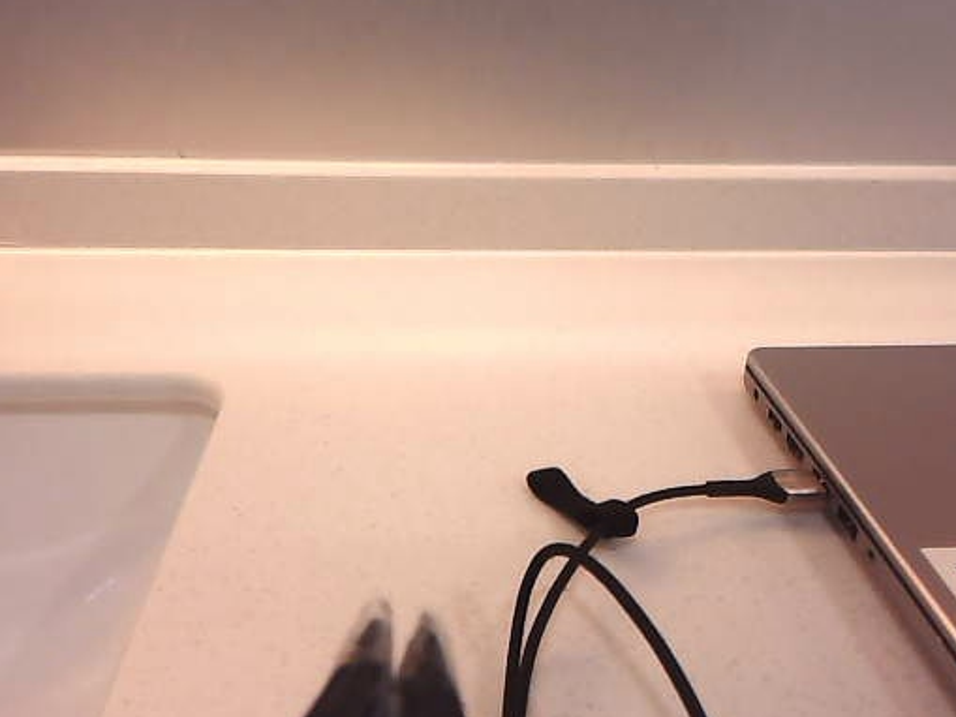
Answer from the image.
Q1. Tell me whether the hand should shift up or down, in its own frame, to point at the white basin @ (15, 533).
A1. down

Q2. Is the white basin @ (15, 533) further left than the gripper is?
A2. yep

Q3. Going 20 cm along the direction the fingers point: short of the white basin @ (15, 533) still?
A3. nope

